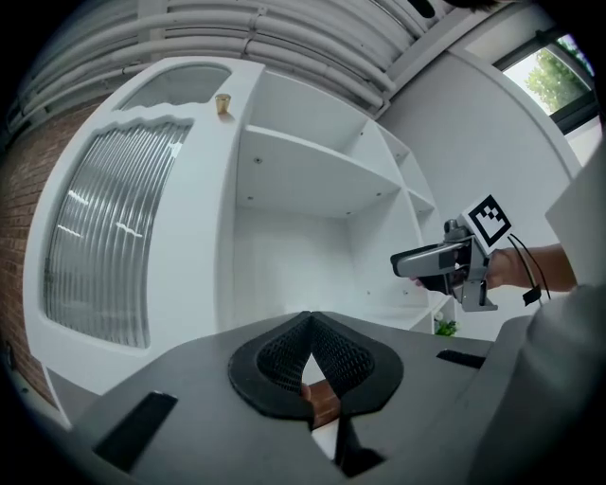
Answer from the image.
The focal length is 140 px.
Can you tell how far point column 196, row 292 is from the camera?

8.6 centimetres

Would point column 396, row 310 be farther from the viewpoint than point column 324, row 324? True or false?

True

what is distance between point column 279, row 311 and point column 396, row 310

31.1 centimetres

Find the depth of point column 405, row 236.

32.7 centimetres

Can you tell how far point column 279, row 311 is from the camera?

34.3 centimetres

How much distance separates the camera from point column 424, row 214?

49.7 centimetres

